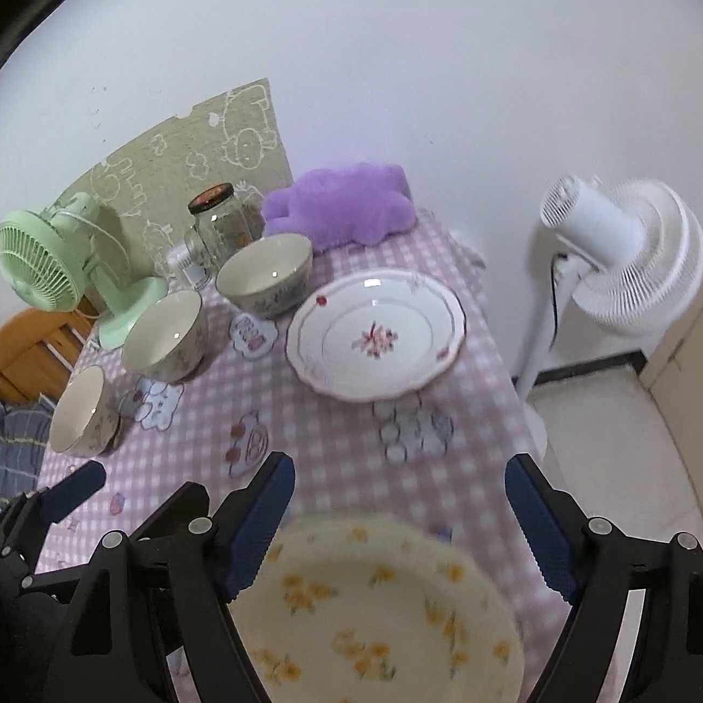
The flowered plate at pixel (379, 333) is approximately 174 millimetres in width.
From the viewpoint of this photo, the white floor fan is 395 millimetres away.
